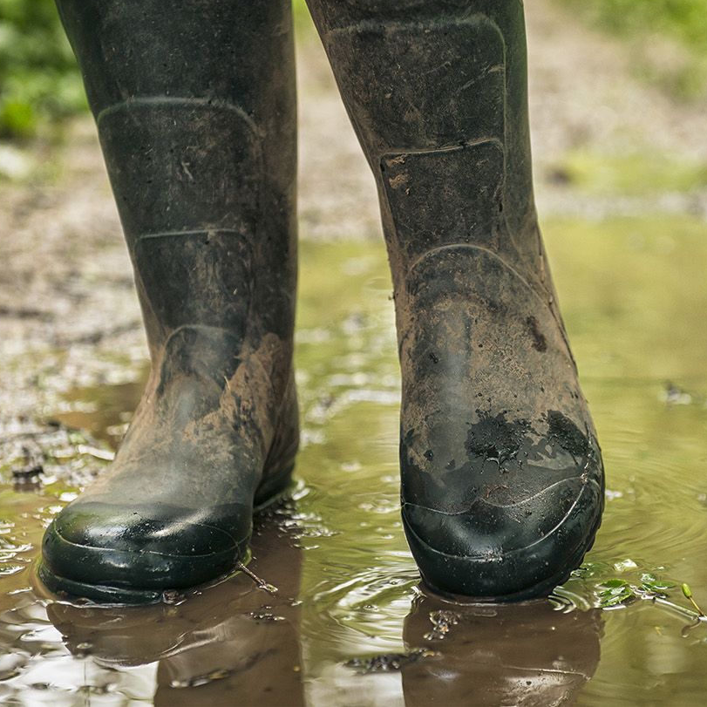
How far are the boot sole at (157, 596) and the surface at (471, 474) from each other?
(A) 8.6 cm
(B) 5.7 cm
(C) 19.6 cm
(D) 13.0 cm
(C) 19.6 cm
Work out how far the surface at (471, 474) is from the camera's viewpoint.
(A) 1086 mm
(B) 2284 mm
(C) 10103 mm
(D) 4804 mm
(A) 1086 mm
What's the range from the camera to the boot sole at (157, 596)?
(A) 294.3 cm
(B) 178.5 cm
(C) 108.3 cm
(C) 108.3 cm
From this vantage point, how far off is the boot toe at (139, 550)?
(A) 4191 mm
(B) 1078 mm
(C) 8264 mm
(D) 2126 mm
(B) 1078 mm
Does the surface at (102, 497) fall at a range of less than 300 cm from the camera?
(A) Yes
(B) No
(A) Yes
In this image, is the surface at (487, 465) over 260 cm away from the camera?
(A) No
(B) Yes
(A) No
